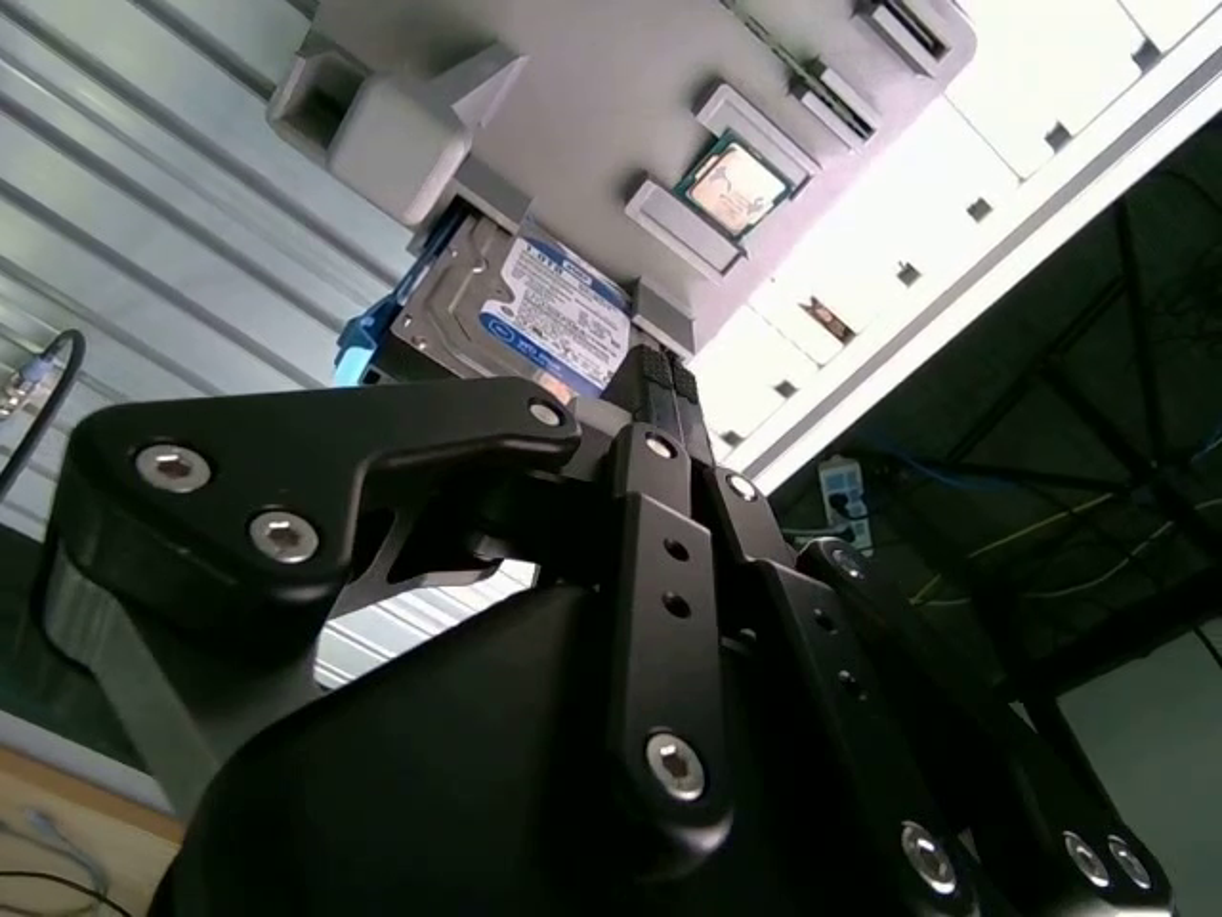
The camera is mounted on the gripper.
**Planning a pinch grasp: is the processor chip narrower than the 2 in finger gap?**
yes

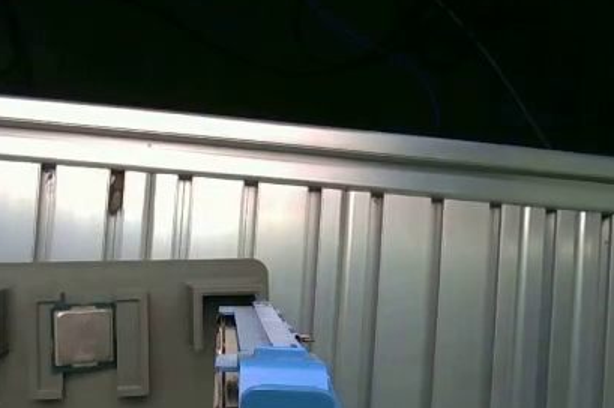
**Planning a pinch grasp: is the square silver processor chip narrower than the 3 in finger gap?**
yes

